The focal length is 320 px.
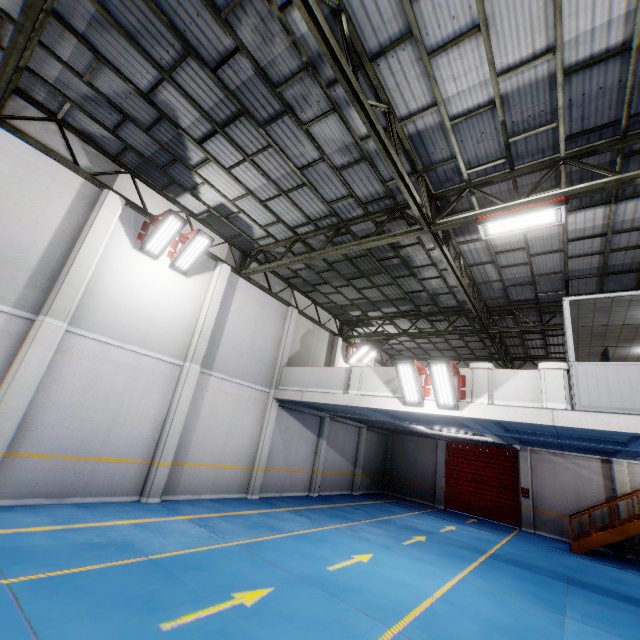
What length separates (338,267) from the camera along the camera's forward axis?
43.2 feet

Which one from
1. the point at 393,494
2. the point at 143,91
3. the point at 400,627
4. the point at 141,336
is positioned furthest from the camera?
the point at 393,494

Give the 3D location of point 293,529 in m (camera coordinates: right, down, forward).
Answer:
(-0.76, 6.04, 9.22)

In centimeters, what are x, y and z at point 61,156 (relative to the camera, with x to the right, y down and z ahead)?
(-673, -426, 833)

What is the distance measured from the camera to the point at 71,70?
7062mm

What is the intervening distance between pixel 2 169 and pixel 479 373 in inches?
515

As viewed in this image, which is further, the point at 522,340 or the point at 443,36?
the point at 522,340

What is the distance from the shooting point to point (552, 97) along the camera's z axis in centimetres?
600

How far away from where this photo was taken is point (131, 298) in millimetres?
9477

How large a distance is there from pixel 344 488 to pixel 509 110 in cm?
1761

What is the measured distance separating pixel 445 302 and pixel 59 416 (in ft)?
46.3

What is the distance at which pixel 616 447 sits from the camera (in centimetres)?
955

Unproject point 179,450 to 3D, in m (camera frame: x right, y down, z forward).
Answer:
(-4.52, 4.20, 10.29)

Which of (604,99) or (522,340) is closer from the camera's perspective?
(604,99)

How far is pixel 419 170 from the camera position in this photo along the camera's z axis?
7.83m

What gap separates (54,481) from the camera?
775 cm

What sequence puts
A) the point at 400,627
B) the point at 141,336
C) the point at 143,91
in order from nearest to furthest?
1. the point at 400,627
2. the point at 143,91
3. the point at 141,336

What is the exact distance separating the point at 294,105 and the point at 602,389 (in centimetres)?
960

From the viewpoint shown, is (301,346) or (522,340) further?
(522,340)

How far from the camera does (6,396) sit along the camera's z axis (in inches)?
277

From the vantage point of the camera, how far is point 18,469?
23.8ft

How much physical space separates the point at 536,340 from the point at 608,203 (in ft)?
34.2

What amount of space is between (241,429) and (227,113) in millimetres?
10280
